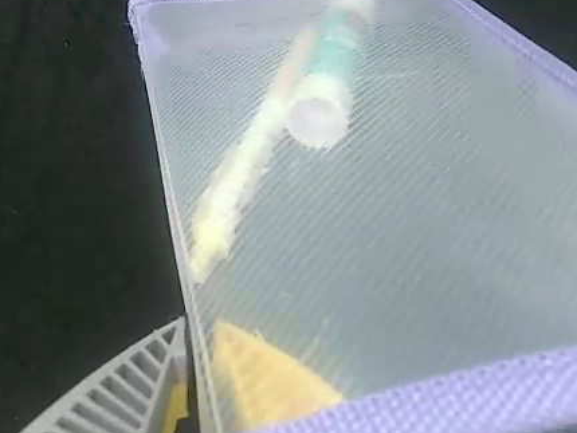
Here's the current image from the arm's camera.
- In this picture, how far from the camera is the pouch at (412, 223) (millimetres)? Digits only.
= 221
- How far is the point at (307, 38) to the pouch at (412, 223) (millimetres)? Digits only.
= 94
- I'm wondering how far the point at (455, 235) is from the point at (47, 93). In millimetres, please. Digits only.
= 167
- In terms of distance to the camera, which is greater: the point at (262, 416) or the point at (307, 38)?
= point at (307, 38)
